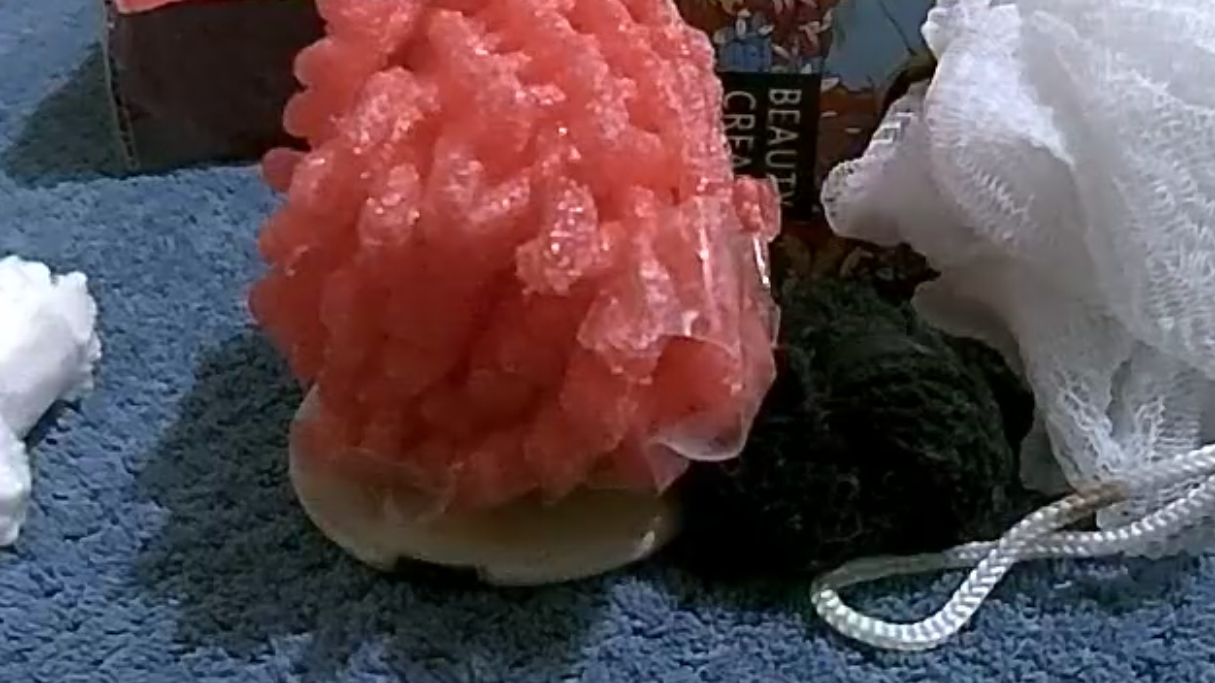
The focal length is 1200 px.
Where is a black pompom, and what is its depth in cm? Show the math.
Position in the image: (886, 439)
Endpoints: (808, 579), (936, 331)
Size in pixels = sqrt((936 - 808)**2 + (579 - 331)**2) = 279 px
Physical size ~ 3.0 cm
Distance = focal length * physical size / size in pixels = 1200 * 3.0 / 279 = 12.9 cm
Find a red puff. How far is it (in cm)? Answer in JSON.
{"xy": [509, 292], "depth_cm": 10.1}
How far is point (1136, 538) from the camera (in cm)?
12.7
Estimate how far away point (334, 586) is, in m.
0.13
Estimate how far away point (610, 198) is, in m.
0.10
